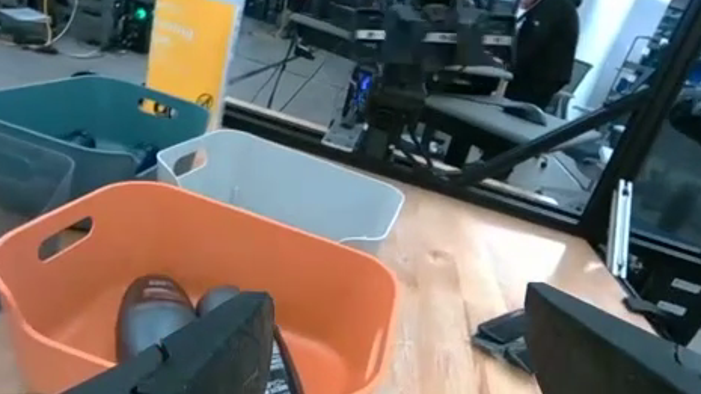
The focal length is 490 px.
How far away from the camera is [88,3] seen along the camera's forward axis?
3893 millimetres

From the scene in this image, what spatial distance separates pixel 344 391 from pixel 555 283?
0.36 metres

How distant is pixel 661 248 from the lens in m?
0.76

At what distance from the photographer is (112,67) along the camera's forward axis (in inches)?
140.90

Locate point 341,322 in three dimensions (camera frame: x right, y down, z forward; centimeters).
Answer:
(-0.6, 9.0, 34.6)

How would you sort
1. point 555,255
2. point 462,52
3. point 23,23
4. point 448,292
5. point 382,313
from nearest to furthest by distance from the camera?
point 382,313 → point 448,292 → point 462,52 → point 555,255 → point 23,23

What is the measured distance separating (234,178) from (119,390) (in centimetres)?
46.2

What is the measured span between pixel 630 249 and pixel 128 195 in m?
0.74

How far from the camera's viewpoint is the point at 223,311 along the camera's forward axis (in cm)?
8.7

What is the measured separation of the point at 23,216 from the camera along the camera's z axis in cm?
39.1

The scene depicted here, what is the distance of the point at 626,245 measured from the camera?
683 millimetres

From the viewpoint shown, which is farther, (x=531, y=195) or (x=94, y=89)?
(x=531, y=195)

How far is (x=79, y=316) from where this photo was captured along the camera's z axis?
12.08 inches

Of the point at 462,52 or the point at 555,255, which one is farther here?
the point at 555,255

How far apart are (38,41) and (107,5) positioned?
59.2cm

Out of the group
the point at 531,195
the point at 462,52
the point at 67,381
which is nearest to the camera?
the point at 67,381

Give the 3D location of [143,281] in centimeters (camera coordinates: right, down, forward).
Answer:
(-14.0, 5.8, 32.9)

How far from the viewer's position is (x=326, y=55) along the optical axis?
1351 millimetres

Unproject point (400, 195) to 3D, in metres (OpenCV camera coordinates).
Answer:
(0.046, -0.001, 0.456)

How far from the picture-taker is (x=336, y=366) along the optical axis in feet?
1.12

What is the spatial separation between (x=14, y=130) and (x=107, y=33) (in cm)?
412.5

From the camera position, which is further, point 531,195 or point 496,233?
point 531,195

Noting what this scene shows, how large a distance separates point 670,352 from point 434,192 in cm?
69.5
